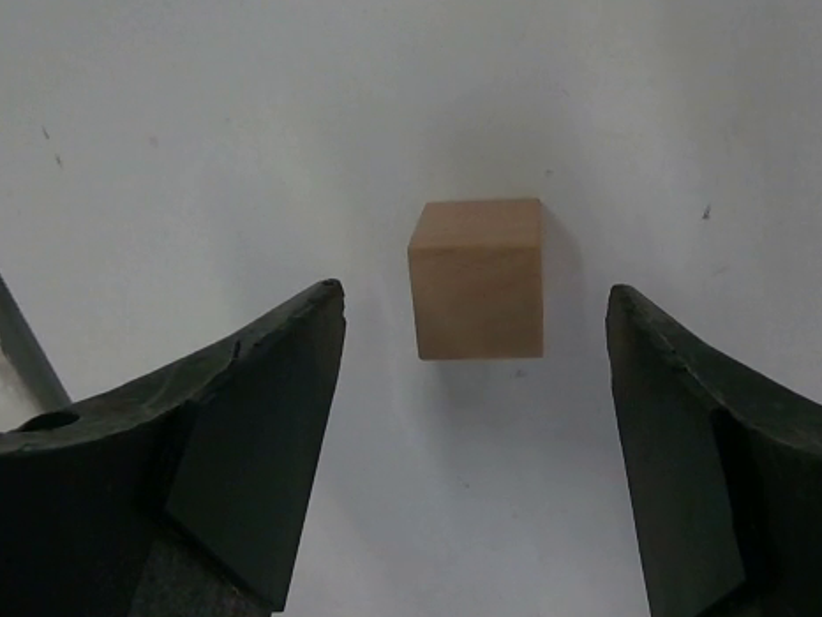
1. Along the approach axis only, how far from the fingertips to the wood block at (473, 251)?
10 millimetres along the approach axis.
